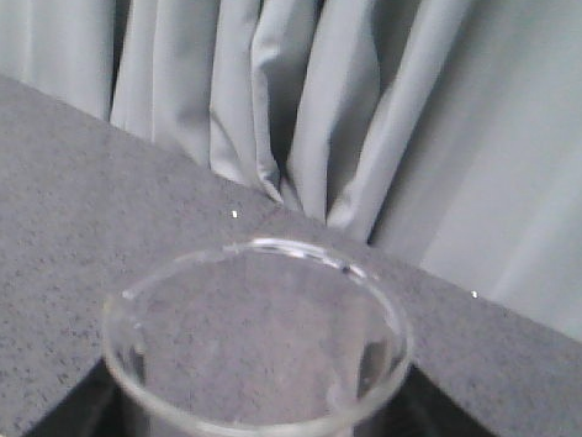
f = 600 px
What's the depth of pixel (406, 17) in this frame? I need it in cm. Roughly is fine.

46 centimeters

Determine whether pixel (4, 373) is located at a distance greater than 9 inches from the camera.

yes

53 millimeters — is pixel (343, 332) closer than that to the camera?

no

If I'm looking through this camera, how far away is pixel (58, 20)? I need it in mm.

570 millimeters

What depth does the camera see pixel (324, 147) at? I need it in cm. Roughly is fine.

50 centimeters

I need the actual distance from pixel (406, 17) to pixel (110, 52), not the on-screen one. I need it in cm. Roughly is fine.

29 centimeters

